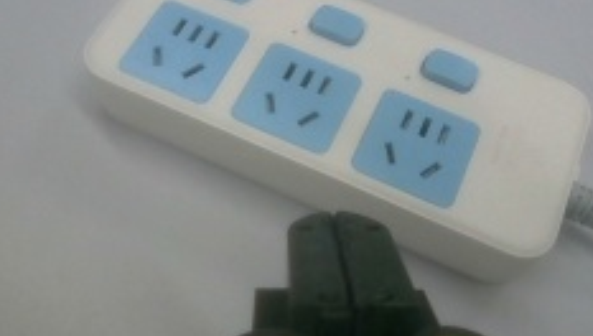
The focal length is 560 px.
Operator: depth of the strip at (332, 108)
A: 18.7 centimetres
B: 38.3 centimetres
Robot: A: 18.7 centimetres
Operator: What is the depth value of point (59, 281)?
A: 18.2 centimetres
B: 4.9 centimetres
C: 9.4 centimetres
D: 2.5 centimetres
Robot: A: 18.2 centimetres
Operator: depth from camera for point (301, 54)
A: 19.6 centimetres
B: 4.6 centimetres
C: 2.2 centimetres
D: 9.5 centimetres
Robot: A: 19.6 centimetres
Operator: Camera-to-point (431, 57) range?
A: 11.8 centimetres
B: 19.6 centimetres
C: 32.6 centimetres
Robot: B: 19.6 centimetres
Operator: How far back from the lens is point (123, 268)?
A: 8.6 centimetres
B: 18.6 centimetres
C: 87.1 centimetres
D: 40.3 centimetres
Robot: B: 18.6 centimetres
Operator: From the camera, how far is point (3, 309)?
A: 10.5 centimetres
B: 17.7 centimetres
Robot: B: 17.7 centimetres
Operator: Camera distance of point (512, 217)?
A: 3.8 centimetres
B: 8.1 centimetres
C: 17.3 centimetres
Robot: C: 17.3 centimetres
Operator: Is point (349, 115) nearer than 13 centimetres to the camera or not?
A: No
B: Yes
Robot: A: No
